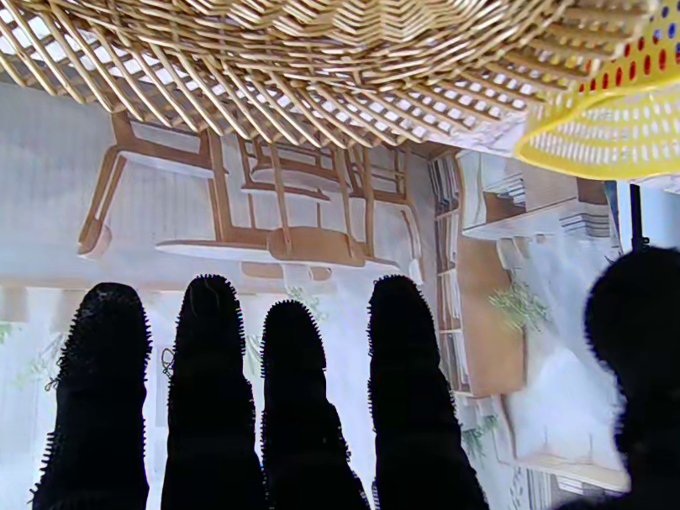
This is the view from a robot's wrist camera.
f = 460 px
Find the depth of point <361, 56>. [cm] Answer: approximately 28.5 cm
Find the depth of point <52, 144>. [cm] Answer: approximately 52.9 cm
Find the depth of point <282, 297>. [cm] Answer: approximately 65.0 cm
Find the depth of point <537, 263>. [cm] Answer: approximately 115.5 cm
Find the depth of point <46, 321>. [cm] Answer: approximately 49.2 cm
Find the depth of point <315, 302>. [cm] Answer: approximately 67.9 cm
